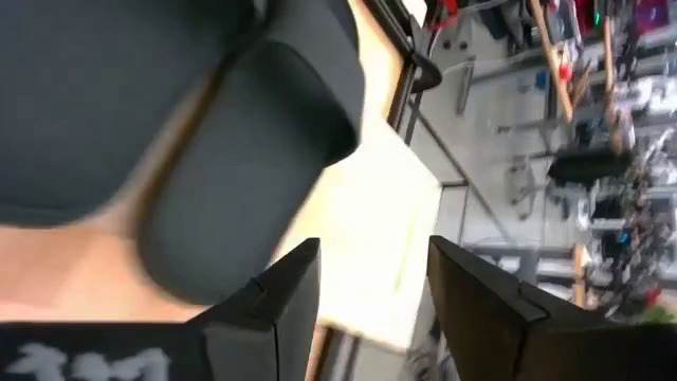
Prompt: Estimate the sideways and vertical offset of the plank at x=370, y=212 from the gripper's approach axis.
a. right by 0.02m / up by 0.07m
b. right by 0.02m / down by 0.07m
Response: b

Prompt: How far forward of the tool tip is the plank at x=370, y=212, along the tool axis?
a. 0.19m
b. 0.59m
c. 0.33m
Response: a

